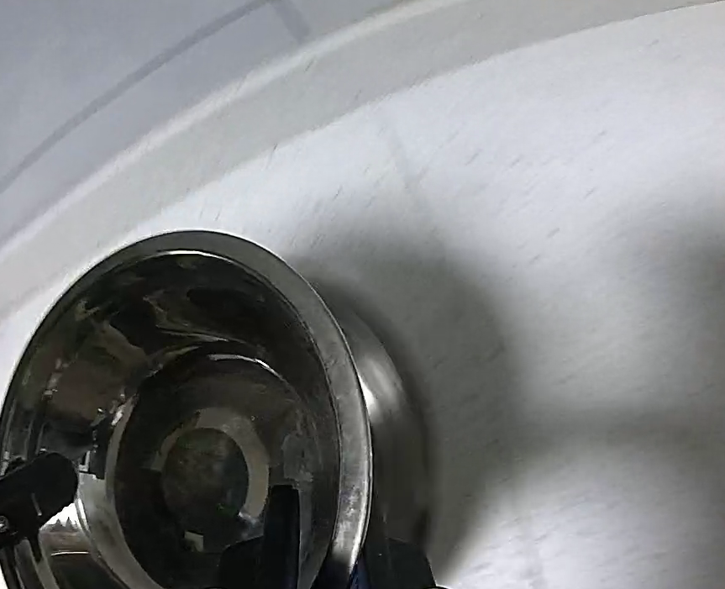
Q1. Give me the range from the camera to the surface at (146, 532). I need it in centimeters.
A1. Somewhere near 16.3 centimeters.

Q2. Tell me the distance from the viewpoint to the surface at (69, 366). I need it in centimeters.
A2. It's about 16.8 centimeters away.

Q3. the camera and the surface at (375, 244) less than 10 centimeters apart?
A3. No

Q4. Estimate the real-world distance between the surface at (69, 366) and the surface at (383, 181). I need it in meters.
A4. ~0.168 meters

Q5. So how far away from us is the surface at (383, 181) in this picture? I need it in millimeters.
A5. 253 millimeters from the camera.

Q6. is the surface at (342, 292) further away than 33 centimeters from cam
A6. No

